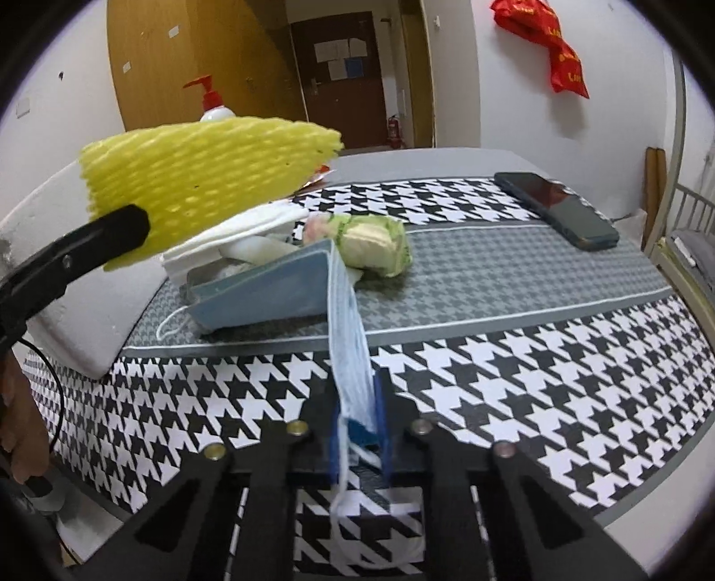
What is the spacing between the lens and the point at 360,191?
1.000ft

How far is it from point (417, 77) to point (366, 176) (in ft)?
8.240

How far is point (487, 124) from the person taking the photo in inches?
37.02

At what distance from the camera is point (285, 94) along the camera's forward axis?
6.988 ft

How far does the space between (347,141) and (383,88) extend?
910 millimetres

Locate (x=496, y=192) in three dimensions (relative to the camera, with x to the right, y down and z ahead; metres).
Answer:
(0.161, -0.130, 0.271)

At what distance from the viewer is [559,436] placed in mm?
92

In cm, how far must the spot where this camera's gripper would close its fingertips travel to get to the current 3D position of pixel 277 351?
5.5

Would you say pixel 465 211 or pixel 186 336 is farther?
pixel 465 211

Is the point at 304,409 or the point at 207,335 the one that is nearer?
the point at 304,409

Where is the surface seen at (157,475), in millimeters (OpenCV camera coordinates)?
(-113, 96, 100)

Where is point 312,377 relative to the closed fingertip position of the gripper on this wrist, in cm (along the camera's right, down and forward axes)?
(-2.5, 0.2, 1.1)

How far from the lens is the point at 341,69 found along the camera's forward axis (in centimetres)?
253.2

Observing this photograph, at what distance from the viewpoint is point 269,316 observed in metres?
0.159

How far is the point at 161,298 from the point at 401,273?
8.85 inches

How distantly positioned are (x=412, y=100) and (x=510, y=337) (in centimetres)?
277.3

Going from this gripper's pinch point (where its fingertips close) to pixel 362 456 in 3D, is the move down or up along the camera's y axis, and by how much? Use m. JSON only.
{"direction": "down", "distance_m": 0.030}

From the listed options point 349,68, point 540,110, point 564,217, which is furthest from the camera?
point 349,68

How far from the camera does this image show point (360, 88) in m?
2.733

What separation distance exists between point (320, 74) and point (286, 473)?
12.914ft

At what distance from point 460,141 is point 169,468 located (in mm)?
1664

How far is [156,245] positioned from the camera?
92 millimetres

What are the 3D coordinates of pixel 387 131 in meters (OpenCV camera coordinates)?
(0.401, -2.334, 3.164)

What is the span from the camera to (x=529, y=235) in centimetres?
20.5

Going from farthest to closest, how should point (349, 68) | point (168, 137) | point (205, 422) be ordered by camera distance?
point (349, 68) → point (205, 422) → point (168, 137)

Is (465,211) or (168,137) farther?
(465,211)

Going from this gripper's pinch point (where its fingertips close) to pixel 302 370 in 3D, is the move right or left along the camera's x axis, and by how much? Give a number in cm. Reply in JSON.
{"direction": "left", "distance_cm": 3.1}
